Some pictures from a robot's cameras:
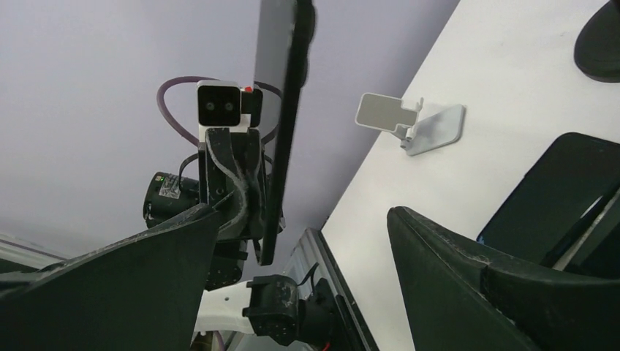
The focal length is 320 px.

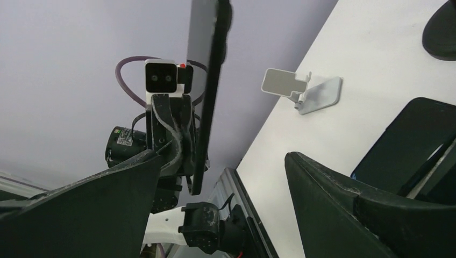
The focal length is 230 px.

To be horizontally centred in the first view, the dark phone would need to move left.
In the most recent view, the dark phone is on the right.
